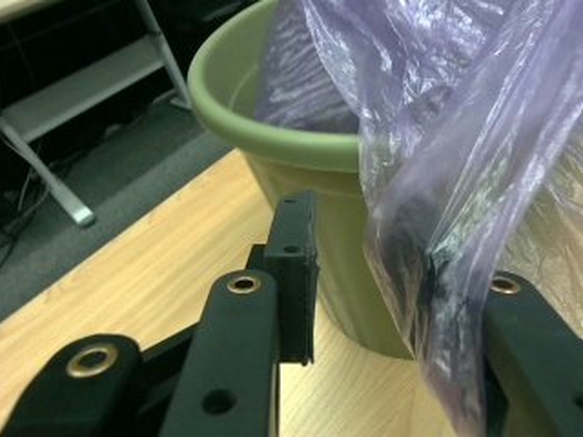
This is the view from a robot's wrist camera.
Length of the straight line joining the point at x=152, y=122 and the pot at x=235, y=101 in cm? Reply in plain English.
The direct distance between the point at x=152, y=122 and the pot at x=235, y=101 works out to 201.9 centimeters.
